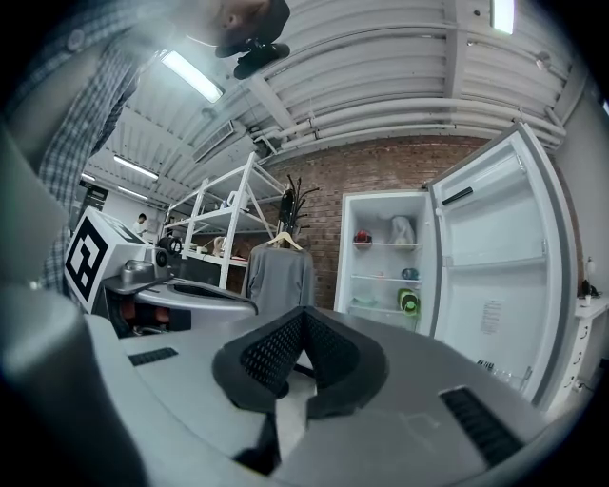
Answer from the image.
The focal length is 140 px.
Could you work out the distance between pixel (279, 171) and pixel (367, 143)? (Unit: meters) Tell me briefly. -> approx 1.23 meters
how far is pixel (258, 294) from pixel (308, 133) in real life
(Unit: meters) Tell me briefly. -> I'd say 1.76 meters.
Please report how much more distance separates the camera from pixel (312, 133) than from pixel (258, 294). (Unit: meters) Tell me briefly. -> My estimate is 0.52 meters.
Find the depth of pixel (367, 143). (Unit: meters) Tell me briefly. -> That's 1.40 meters.
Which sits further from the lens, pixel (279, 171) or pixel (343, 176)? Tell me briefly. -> Pixel (279, 171) is the more distant one.
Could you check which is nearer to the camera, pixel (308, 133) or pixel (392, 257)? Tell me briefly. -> Pixel (392, 257) is closest.
